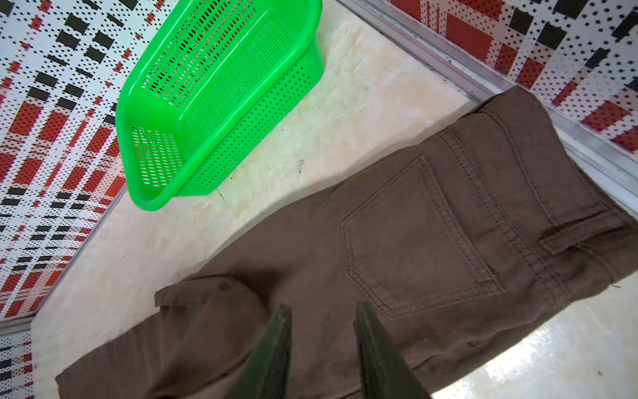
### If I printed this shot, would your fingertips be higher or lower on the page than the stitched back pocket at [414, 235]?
lower

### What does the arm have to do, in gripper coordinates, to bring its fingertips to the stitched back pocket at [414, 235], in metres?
right by 0.100; down by 0.053; forward by 0.135

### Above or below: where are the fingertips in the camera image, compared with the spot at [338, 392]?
above

